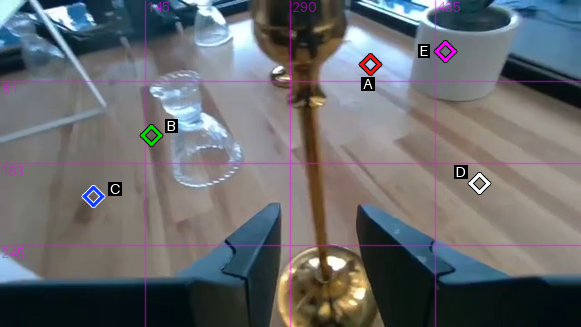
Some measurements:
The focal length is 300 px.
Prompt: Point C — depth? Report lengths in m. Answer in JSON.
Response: {"value_m": 0.281}

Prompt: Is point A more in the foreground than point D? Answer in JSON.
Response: {"value": false}

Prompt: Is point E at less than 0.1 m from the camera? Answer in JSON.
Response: {"value": false}

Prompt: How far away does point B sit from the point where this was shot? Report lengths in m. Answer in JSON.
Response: {"value_m": 0.343}

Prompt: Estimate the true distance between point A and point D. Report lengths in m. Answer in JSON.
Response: {"value_m": 0.231}

